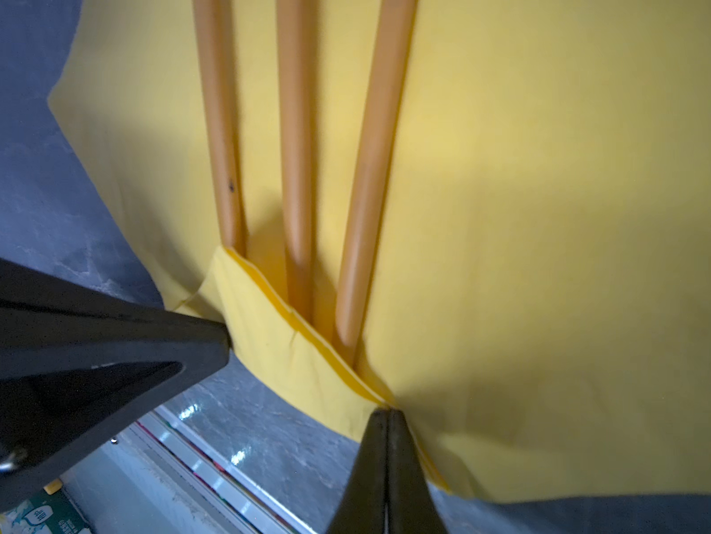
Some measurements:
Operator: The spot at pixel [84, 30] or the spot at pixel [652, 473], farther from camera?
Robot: the spot at pixel [84, 30]
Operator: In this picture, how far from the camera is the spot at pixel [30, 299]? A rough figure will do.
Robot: 11 cm
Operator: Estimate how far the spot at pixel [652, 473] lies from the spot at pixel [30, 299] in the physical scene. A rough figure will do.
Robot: 17 cm
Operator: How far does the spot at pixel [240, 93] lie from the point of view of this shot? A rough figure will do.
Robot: 9 cm
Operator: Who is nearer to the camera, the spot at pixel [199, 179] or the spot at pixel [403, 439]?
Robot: the spot at pixel [403, 439]
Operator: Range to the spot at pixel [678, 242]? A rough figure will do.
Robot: 5 cm
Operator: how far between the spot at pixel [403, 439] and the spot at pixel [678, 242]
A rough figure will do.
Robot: 7 cm
